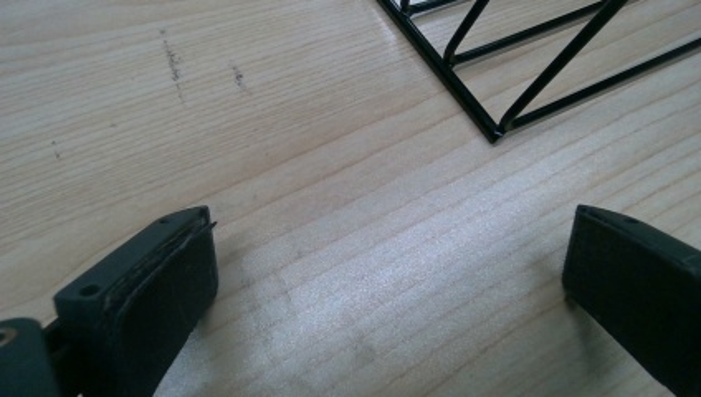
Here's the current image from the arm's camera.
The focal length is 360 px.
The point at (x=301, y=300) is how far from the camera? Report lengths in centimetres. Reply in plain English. Approximately 9.6 centimetres.
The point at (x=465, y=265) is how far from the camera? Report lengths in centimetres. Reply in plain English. Approximately 9.9 centimetres.
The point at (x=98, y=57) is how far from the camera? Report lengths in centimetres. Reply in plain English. Approximately 13.7 centimetres.
